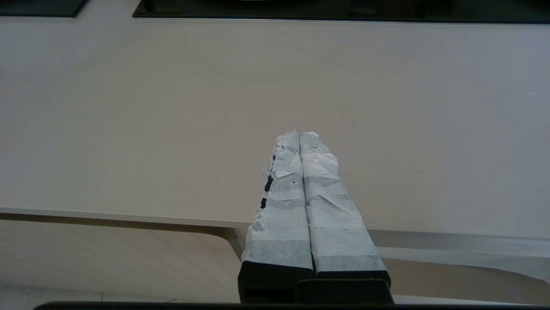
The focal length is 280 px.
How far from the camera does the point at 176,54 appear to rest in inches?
13.68

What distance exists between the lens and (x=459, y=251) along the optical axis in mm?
224

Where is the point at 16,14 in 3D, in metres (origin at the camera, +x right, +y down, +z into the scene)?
(-0.373, -0.207, 0.400)

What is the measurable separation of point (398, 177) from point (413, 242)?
5.7 cm

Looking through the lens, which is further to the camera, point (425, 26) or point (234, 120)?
point (425, 26)

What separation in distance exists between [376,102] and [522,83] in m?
0.17

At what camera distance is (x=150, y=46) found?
35.8 cm

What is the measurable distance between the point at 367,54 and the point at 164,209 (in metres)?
0.28

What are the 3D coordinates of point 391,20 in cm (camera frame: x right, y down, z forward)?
(15.5, -18.4, 36.9)

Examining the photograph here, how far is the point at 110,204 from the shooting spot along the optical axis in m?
0.25

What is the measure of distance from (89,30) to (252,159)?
0.32 m

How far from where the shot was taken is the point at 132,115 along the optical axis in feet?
0.98

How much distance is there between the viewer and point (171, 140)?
0.28 m

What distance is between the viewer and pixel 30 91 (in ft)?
1.06

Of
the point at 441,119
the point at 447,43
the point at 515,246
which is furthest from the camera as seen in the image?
the point at 447,43

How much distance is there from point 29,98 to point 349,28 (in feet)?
1.30

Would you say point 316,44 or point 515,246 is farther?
point 316,44

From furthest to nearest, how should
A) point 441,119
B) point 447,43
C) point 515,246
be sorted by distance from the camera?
point 447,43 > point 441,119 > point 515,246

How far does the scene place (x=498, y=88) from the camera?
0.990 ft

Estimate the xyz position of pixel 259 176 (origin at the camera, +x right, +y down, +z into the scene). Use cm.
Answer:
(-1.5, 1.6, 25.5)

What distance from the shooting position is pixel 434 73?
31.7 cm

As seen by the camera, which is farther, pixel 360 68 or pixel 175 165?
pixel 360 68

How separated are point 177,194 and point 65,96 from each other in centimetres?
19.7
